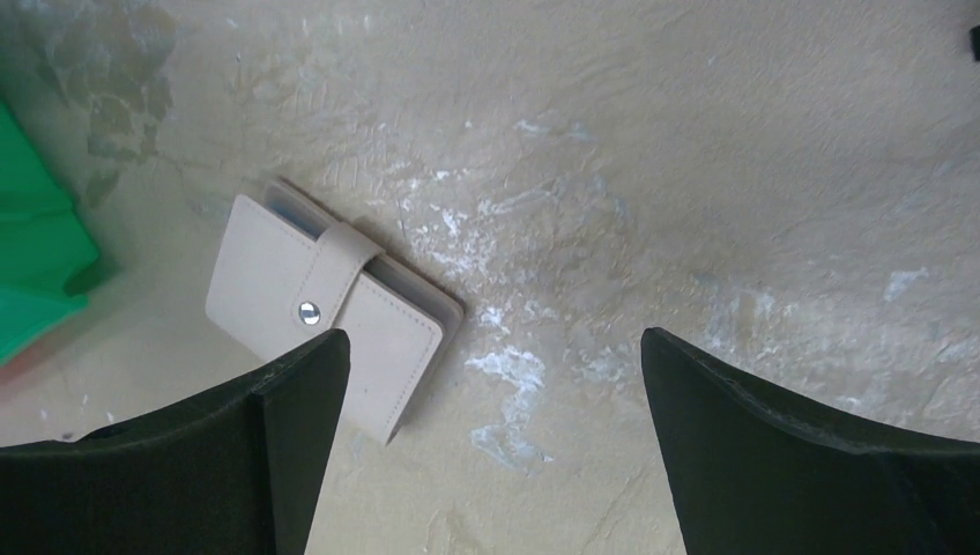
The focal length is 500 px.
forward gap from the jaw tips along the gripper's pointing direction to the card holder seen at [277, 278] ... 2.0in
side offset from the jaws to the card holder ... 3.6in to the left
